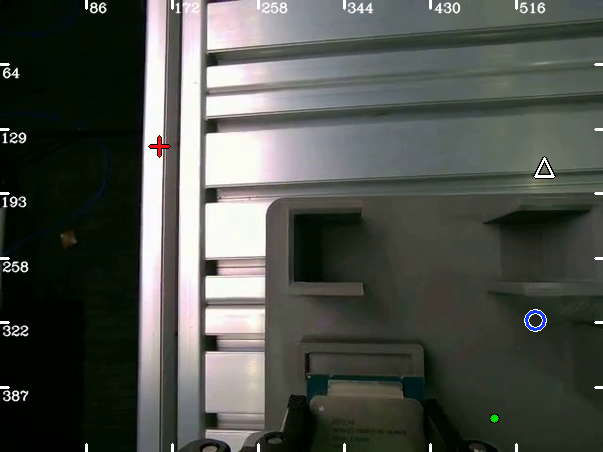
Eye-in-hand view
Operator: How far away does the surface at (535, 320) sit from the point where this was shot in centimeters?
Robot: Maybe 18.4 centimetres.
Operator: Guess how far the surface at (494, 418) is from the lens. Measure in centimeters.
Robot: About 18.2 centimetres.
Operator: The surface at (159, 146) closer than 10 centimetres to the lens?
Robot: no
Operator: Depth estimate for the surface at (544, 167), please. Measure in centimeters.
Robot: Depth: 19.1 centimetres.
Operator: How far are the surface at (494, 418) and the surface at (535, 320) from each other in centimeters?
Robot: Best guess: 5.3 centimetres.
